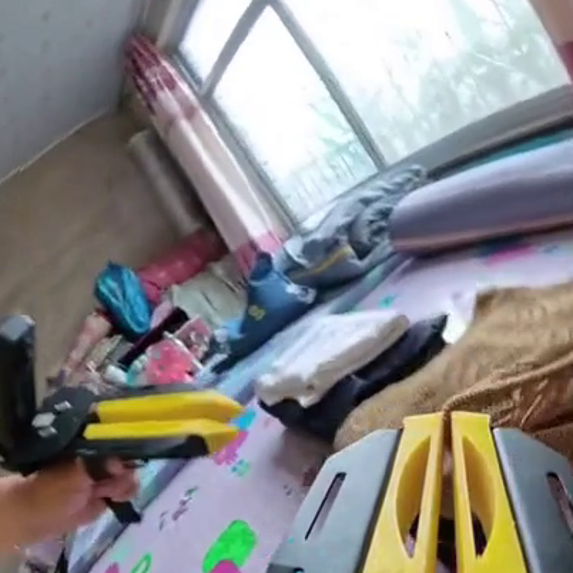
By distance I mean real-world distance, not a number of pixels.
(1) The spot at pixel [111, 215] and the spot at pixel [103, 556]: distance? Tell me briefly.
Solution: 3.23 m
(2) The spot at pixel [109, 203] and the spot at pixel [322, 231]: distance? Tell me briefly.
Solution: 2.83 m
(3) The spot at pixel [244, 191] and the spot at pixel [194, 287]: distance? Tell me briefly.
Solution: 0.87 m
(4) How far away does the spot at pixel [322, 231] sit from the point where this was shot? Tell me briefly.
Solution: 1.81 m or so.
(5) Need the camera-distance difference: the spot at pixel [100, 261] minus the spot at pixel [103, 556]. Tell me briefly.
Solution: Roughly 2.56 m farther from the camera.
(6) What's the range from the camera to the spot at pixel [111, 215]? Tell me briefly.
Solution: The depth is 3.86 m.
